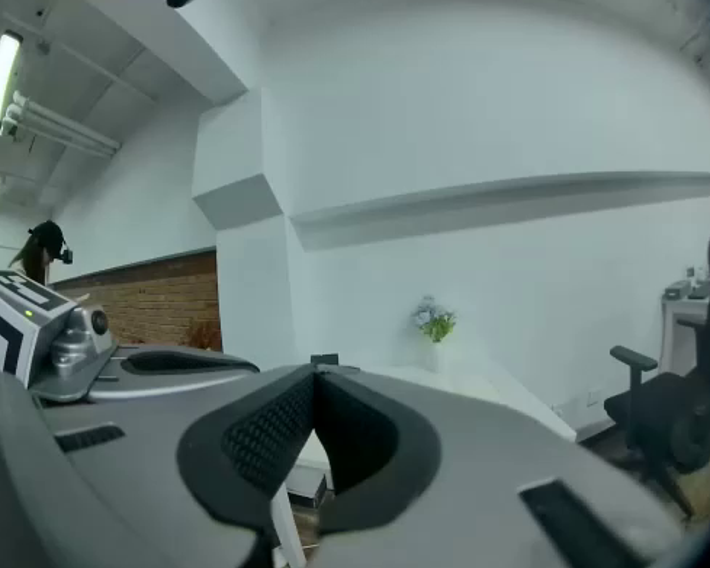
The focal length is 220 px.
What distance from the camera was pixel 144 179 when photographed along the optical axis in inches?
43.34

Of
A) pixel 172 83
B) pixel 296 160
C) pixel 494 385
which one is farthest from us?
pixel 172 83

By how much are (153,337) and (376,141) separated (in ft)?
6.573

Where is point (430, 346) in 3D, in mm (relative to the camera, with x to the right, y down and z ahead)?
(335, 276, 964)

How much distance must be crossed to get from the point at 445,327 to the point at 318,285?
0.573 meters

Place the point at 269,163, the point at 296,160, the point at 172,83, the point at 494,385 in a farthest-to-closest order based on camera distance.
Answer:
the point at 172,83 → the point at 296,160 → the point at 269,163 → the point at 494,385

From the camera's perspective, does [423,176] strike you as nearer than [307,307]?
Yes

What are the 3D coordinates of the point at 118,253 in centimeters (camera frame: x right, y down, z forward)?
(-191.5, -19.4, 115.7)

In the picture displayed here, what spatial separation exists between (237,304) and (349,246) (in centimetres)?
58.1

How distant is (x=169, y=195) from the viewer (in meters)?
1.049

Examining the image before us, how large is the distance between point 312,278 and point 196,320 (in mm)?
843

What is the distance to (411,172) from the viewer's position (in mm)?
796

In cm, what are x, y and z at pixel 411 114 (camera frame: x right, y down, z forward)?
(27.3, -71.8, 78.8)

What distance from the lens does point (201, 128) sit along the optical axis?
0.761 metres

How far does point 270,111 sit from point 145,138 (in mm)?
1516

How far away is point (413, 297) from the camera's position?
96.8 centimetres

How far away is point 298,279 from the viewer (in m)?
0.935

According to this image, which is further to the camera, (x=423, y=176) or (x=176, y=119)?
(x=176, y=119)

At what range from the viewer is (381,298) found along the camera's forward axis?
3.245 feet

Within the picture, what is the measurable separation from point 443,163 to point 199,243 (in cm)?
126.6

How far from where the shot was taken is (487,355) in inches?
36.50

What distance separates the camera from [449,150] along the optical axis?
771 millimetres

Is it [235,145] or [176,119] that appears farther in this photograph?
[176,119]
